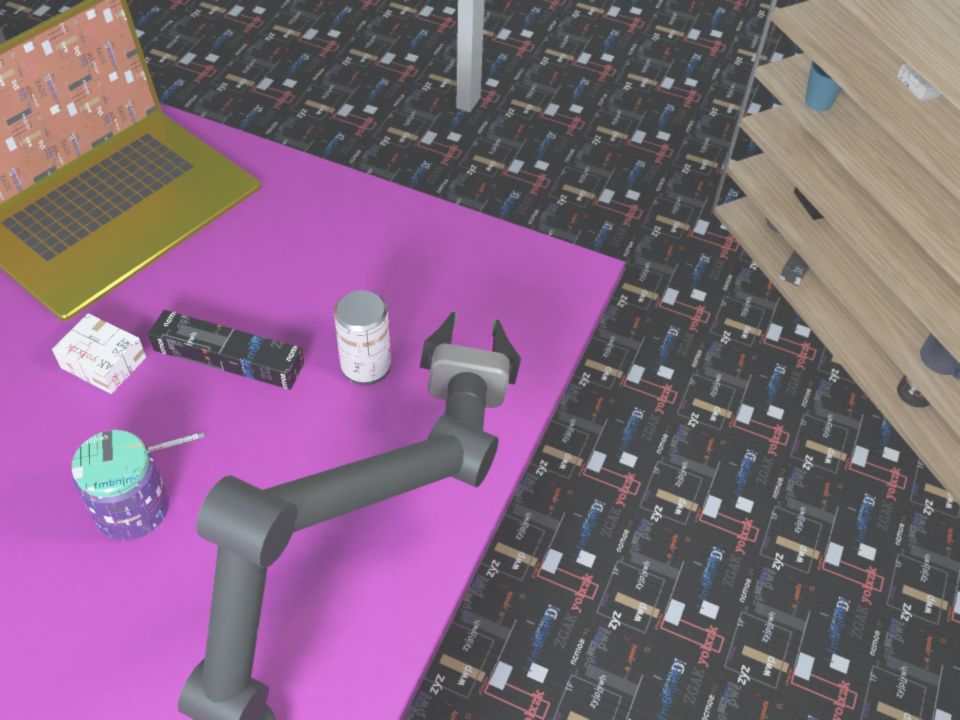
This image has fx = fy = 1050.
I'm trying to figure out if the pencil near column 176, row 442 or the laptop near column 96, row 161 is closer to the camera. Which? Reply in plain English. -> Of the pencil near column 176, row 442 and the laptop near column 96, row 161, the camera is closer to the pencil.
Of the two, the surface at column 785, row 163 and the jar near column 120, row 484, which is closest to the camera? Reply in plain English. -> Between the surface at column 785, row 163 and the jar near column 120, row 484, the lens is nearest to the jar near column 120, row 484.
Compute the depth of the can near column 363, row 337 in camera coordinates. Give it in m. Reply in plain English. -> The camera's distance to the can near column 363, row 337 comes out to 1.28 m.
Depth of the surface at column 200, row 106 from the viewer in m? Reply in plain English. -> From the viewpoint of this photo, the surface at column 200, row 106 is 2.61 m away.
